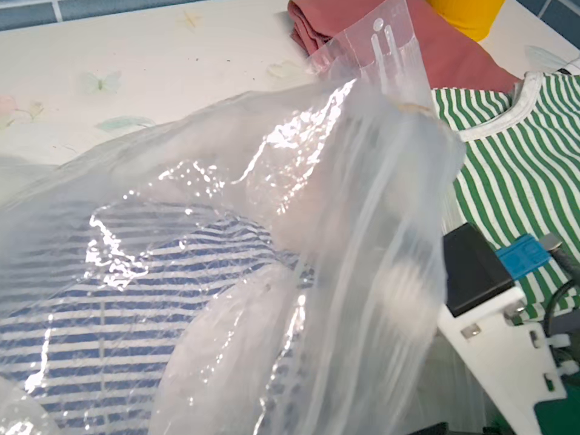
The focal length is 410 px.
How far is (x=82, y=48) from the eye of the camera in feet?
1.396

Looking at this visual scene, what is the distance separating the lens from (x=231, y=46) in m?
0.464

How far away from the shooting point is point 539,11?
2.173ft

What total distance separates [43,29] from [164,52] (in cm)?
13.3

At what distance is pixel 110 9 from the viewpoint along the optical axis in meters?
0.504

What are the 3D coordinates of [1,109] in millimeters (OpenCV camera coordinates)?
(-266, -92, 360)

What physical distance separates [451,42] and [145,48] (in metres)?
0.333

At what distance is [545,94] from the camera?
372mm

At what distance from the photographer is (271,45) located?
0.475 meters

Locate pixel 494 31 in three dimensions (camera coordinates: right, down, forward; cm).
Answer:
(25.2, -21.4, 56.2)

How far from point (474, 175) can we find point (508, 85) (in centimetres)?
18.6

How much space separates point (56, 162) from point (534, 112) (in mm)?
397

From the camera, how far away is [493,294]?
16.6cm

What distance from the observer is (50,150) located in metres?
0.341

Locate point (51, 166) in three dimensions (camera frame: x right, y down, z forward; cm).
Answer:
(-20.3, -4.0, 33.1)

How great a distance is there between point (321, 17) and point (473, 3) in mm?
188

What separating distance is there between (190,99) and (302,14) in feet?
0.542

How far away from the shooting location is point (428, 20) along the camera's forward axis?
50.0 centimetres
